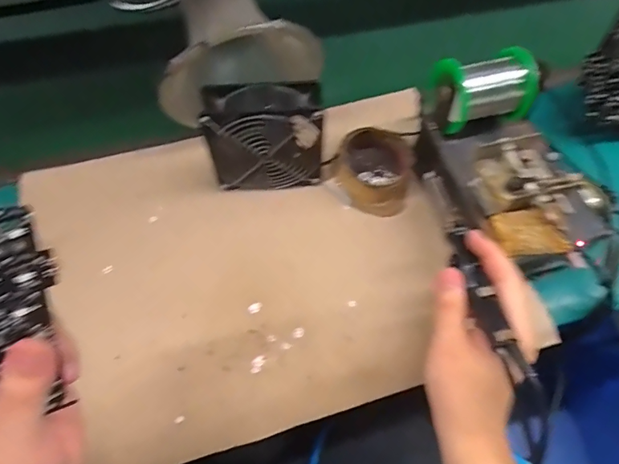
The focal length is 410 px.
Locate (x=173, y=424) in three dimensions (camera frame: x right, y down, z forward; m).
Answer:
(-0.118, 0.168, 0.360)

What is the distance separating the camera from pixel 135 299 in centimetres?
41.3

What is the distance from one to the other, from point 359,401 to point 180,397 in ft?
0.535

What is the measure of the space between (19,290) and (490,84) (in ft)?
1.324

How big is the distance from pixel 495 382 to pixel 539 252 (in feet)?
0.422

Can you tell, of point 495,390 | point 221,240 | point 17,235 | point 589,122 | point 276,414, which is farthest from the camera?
point 589,122

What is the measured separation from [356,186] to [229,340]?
0.716ft

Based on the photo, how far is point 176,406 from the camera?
366 mm

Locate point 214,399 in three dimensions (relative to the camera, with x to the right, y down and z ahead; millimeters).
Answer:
(-85, 151, 373)

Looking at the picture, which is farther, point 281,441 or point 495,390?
point 281,441

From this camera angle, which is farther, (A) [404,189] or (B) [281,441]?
(B) [281,441]

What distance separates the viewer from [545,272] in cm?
43.3

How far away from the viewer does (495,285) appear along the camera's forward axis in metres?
0.320

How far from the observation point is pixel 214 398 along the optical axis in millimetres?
373

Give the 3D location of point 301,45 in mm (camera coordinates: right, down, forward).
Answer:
(-8, -183, 405)

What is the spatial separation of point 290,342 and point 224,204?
173mm

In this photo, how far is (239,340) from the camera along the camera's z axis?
0.399 metres

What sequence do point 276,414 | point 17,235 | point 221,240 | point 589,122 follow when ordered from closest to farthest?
point 17,235 → point 276,414 → point 221,240 → point 589,122

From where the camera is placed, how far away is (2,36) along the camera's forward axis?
0.711m

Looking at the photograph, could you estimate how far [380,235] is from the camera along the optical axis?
0.474 metres

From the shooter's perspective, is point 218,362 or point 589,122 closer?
point 218,362

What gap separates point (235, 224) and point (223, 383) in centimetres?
17.0

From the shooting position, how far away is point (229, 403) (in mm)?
374
